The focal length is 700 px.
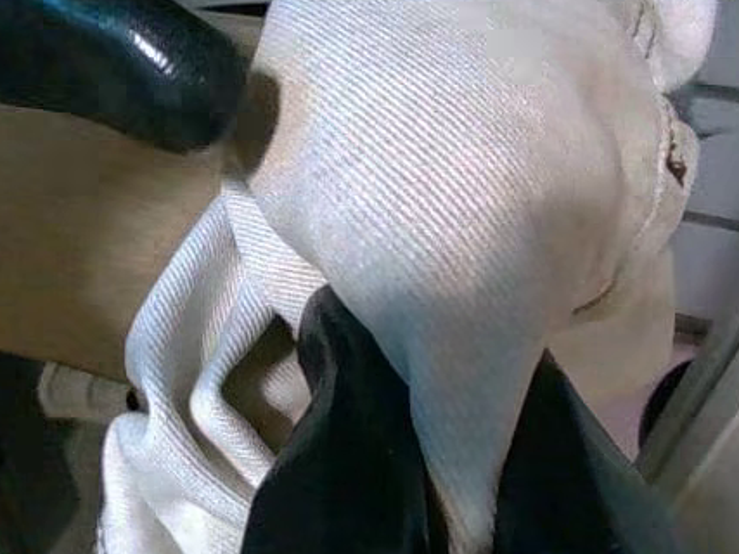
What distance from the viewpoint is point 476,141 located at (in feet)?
0.230

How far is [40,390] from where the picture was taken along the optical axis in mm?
590

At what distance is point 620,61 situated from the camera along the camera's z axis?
11.2 centimetres

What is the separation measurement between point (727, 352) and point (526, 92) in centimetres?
38.1

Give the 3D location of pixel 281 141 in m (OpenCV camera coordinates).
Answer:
(-0.011, -0.016, 0.084)

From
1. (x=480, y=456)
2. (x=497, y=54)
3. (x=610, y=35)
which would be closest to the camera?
(x=480, y=456)

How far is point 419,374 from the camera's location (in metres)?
0.063

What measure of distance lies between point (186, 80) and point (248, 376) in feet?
0.160

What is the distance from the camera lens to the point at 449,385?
62 mm

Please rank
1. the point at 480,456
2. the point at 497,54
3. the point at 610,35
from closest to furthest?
the point at 480,456, the point at 497,54, the point at 610,35

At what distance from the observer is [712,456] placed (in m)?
0.420

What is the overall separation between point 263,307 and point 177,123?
3.5 centimetres

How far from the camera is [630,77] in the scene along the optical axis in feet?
0.375

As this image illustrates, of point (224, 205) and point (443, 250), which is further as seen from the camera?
point (224, 205)

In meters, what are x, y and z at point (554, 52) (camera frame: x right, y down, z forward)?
(0.024, -0.029, 0.092)

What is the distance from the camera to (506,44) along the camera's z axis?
0.085 meters

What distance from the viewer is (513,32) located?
0.088 metres

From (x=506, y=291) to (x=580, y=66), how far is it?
0.048m

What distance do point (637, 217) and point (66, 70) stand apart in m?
0.079

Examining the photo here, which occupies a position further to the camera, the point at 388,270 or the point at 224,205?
the point at 224,205

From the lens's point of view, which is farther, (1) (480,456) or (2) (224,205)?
(2) (224,205)

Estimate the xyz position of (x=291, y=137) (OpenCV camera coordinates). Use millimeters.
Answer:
(-9, -16, 82)

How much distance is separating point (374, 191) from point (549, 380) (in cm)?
2.5
